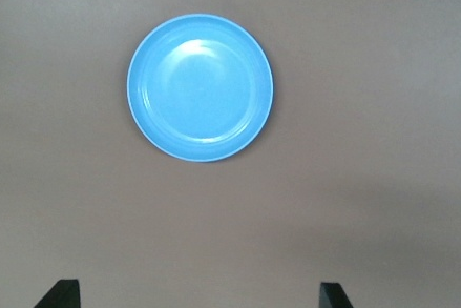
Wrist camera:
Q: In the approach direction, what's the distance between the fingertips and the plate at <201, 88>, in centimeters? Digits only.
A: 41.5
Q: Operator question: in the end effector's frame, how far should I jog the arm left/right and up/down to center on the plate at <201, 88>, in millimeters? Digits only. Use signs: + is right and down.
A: -26, -87
